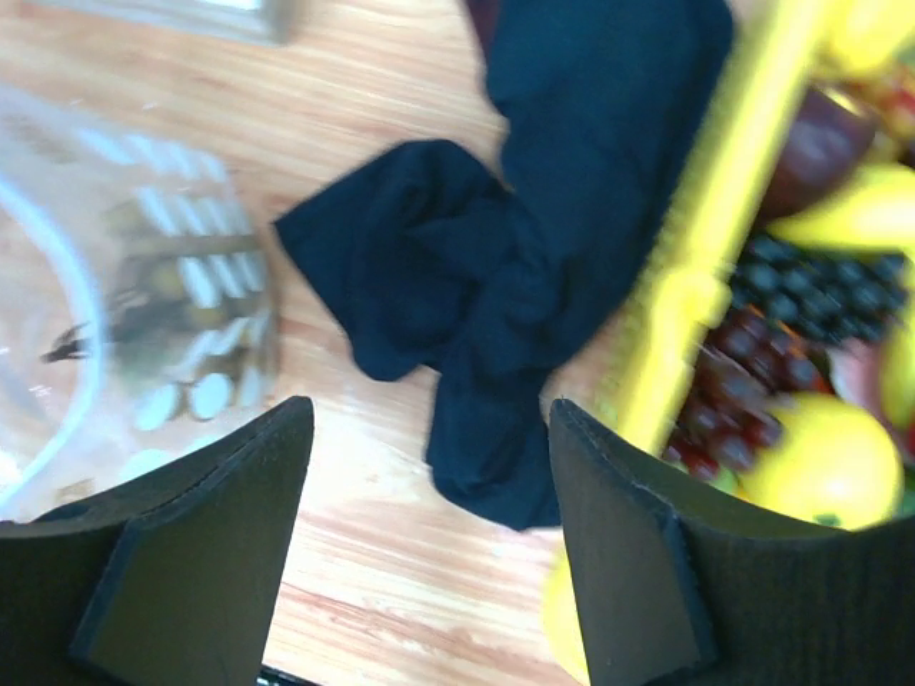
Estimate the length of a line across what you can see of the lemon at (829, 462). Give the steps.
Real size ~ 7.0 cm
Edges: (777, 444), (903, 488)
Apparent size = sqrt((903 - 777)**2 + (488 - 444)**2) = 133 px
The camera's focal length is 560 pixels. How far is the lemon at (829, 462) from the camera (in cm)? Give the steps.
Distance = focal length * real size / apparent size = 560 * 7.0 / 133 = 29.5 cm
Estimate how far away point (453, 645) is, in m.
0.438
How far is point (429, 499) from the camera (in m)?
0.443
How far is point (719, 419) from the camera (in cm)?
29.5
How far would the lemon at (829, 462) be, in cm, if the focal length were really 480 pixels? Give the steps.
Distance = focal length * real size / apparent size = 480 * 7.0 / 133 = 25.3 cm
